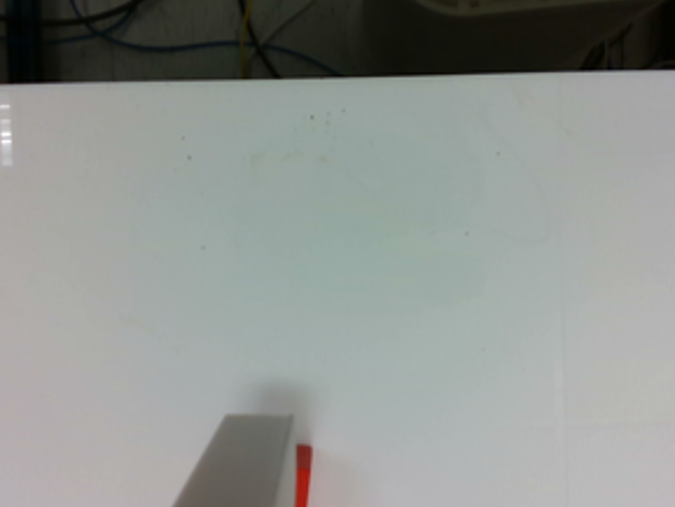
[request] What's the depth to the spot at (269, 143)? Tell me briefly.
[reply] Looks like 0.320 m.
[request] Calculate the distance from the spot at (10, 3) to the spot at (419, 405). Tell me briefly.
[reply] 1.205 m or so.
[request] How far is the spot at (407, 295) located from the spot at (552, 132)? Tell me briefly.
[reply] Around 0.098 m, point to point.
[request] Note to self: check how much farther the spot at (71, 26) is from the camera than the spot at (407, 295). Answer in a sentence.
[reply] It's 0.939 m deeper.
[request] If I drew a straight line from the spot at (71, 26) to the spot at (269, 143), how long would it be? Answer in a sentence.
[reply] My estimate is 1.095 m.
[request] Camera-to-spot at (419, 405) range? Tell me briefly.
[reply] About 0.326 m.
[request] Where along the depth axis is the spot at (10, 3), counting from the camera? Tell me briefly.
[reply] Close to 1.242 m.
